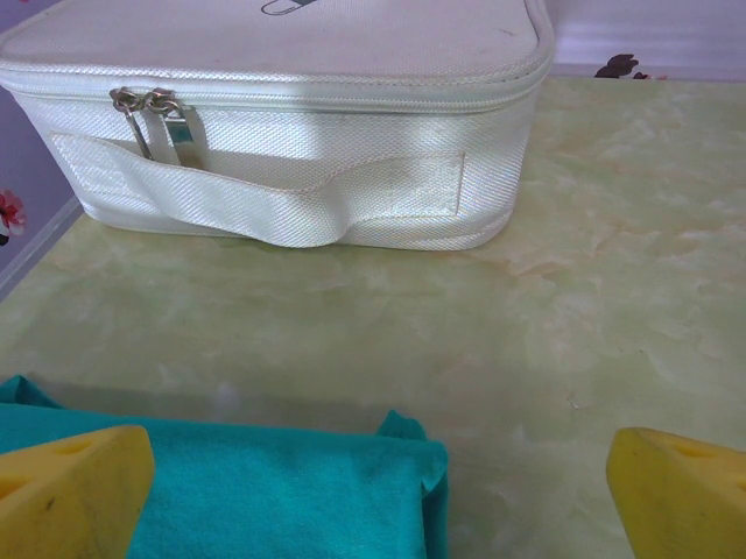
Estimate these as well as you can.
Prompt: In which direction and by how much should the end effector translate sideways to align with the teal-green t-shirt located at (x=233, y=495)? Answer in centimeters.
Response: left by 4.0 centimeters

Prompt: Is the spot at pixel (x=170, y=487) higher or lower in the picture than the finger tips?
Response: lower

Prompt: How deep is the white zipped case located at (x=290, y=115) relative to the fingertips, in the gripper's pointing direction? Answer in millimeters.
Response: ~121 millimeters

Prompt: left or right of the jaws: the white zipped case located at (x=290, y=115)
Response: left

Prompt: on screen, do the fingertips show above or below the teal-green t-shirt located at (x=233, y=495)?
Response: above

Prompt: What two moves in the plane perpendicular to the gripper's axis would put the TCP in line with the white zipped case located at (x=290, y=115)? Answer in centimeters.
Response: left by 3.6 centimeters, up by 4.1 centimeters

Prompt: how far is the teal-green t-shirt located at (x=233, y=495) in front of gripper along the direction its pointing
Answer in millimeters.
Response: ~12 millimeters

